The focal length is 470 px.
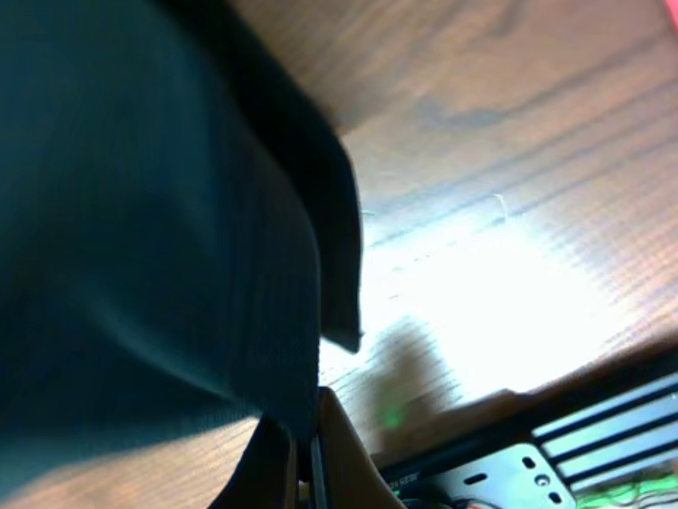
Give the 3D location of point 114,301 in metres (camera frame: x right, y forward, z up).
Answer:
(-0.148, 0.300, -0.031)

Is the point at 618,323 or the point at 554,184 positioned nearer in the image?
the point at 554,184

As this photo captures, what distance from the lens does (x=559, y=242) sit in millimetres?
275

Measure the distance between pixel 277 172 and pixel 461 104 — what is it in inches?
4.11

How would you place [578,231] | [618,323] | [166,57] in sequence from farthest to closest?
[618,323], [578,231], [166,57]

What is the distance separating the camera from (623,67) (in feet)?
0.776

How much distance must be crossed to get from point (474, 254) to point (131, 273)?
8.31 inches

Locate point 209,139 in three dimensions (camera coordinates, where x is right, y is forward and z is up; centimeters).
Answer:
(-7.3, 25.9, 6.4)

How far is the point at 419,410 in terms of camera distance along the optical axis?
332mm

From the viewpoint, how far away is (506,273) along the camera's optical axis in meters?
0.285

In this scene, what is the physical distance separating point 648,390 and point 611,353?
26 millimetres

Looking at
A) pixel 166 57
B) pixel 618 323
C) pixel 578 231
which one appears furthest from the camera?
pixel 618 323

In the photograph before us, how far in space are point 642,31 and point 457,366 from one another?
0.676ft

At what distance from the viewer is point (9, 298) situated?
310mm

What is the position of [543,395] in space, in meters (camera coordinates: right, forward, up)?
(0.132, 0.318, -0.092)

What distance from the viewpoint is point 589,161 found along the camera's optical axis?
25.5 centimetres

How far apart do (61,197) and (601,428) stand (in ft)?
1.194

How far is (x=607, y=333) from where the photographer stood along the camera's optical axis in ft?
0.969

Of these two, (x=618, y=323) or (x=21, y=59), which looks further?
(x=618, y=323)

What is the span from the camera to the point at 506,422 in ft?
1.069

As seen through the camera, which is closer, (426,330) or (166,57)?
(166,57)

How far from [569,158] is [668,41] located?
6.4cm

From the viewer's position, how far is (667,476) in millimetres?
323
